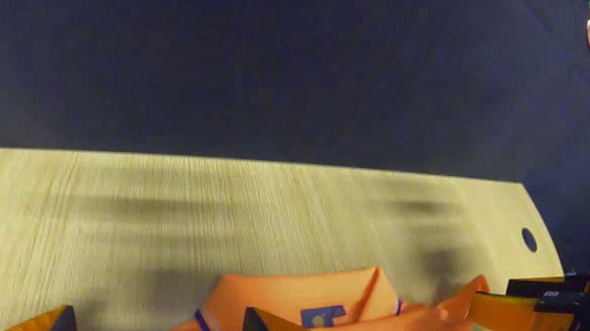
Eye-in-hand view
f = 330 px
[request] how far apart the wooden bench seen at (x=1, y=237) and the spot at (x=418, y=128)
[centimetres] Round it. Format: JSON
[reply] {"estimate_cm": 43}
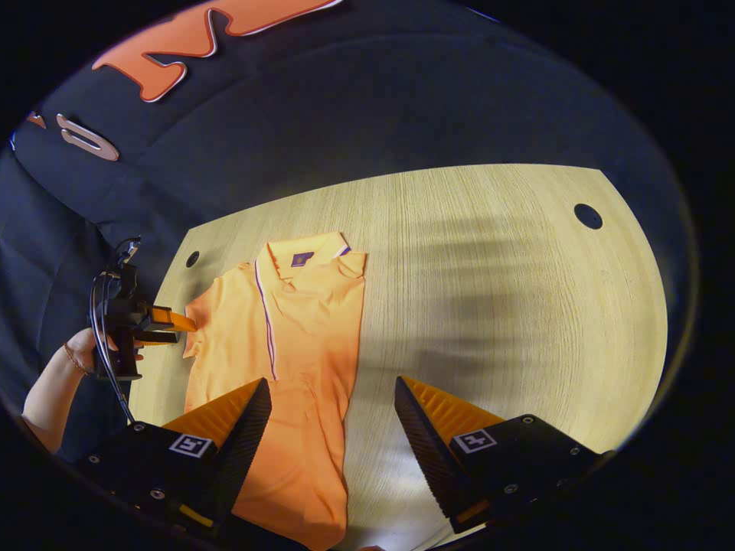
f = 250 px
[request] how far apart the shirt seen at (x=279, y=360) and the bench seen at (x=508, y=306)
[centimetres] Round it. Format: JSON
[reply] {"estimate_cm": 29}
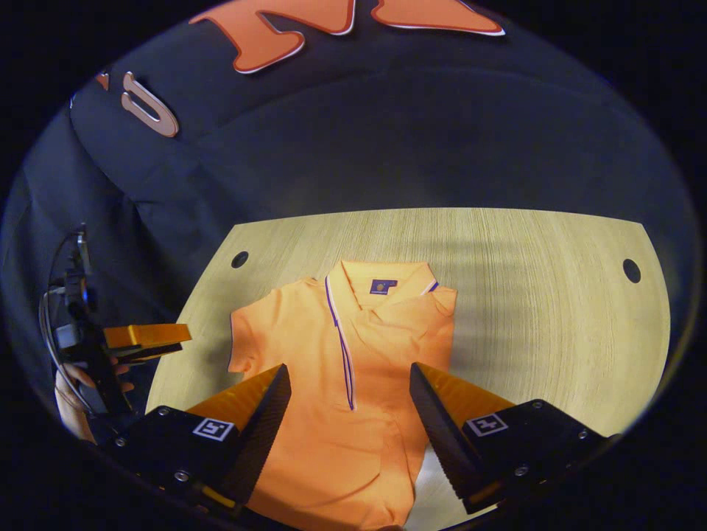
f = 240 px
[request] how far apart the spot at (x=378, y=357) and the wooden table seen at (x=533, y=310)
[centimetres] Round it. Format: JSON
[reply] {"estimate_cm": 22}
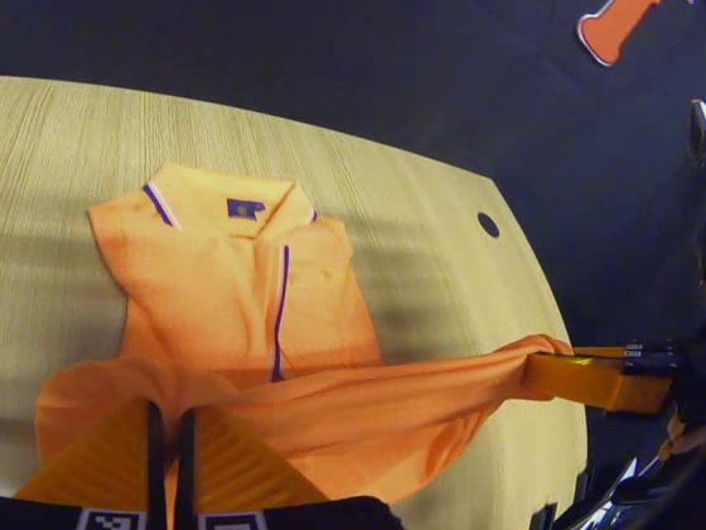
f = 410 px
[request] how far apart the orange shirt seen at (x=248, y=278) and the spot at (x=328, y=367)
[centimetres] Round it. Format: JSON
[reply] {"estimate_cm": 11}
